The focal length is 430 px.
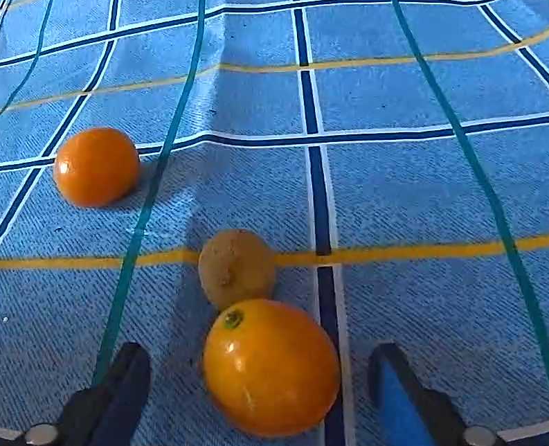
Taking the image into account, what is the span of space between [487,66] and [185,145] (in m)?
0.197

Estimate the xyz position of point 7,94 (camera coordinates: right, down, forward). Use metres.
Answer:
(-0.220, -0.109, 0.292)

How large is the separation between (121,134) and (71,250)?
56mm

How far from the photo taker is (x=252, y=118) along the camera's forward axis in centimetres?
23.1

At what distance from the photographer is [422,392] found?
0.282 feet

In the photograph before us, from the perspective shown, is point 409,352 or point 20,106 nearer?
point 409,352

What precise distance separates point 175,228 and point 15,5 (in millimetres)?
368

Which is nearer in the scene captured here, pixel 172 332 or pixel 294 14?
pixel 172 332

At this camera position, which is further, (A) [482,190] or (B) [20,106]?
(B) [20,106]

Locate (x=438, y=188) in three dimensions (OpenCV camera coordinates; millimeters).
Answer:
(74, -16, 183)

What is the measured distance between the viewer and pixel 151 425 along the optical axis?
11.3 centimetres

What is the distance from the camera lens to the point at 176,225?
17.2cm

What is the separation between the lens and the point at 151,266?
0.519ft

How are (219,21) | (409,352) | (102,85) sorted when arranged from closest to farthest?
(409,352) → (102,85) → (219,21)

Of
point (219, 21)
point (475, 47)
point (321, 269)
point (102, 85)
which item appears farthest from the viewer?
point (219, 21)

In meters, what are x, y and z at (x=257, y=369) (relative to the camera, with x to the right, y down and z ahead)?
(-0.004, 0.034, 0.095)

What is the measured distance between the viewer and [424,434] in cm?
7.3

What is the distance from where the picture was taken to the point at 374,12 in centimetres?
29.2

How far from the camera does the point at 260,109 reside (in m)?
0.237

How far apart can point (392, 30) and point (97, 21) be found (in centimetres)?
24.5

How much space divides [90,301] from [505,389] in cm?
15.1

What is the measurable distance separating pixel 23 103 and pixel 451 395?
329mm

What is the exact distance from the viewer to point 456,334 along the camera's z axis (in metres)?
0.133
